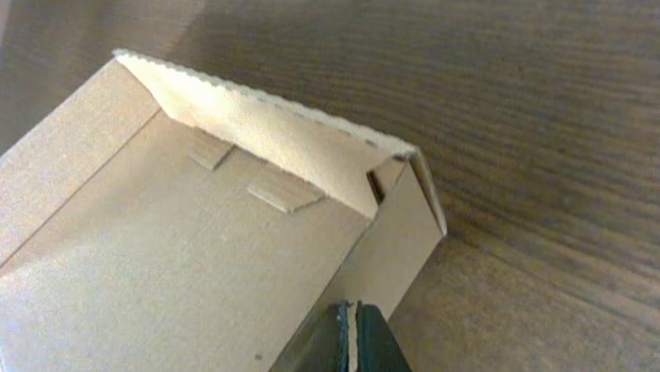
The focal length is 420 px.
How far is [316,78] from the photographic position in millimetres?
220

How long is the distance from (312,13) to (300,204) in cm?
11.1

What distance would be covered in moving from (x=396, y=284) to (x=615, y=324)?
0.067m

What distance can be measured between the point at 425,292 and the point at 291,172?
0.080m

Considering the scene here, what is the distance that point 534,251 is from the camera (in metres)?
0.141

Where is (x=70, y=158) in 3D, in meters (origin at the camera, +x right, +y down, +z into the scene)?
(-0.149, -0.016, 0.250)

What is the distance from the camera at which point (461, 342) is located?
0.155 m

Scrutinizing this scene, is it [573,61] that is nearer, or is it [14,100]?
[573,61]

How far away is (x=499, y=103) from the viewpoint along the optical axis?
0.504ft

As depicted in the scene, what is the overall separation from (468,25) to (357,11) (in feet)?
0.204

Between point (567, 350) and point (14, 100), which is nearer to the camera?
point (567, 350)

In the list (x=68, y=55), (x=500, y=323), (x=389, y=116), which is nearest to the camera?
(x=500, y=323)

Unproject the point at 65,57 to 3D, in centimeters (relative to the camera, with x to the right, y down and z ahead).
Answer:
(-30.4, -14.8, 49.6)

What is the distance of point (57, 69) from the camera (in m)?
0.508

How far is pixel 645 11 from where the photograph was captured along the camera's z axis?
125mm

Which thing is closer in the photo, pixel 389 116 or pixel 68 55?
pixel 389 116

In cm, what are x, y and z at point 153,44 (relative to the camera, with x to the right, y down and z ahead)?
(-14.4, -11.6, 34.9)

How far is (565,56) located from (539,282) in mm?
78

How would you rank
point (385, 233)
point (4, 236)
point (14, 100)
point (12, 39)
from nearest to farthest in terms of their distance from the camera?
point (385, 233) → point (4, 236) → point (14, 100) → point (12, 39)

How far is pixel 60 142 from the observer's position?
0.804 ft

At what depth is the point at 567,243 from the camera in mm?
134

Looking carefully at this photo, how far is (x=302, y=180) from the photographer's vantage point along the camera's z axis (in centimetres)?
19.4
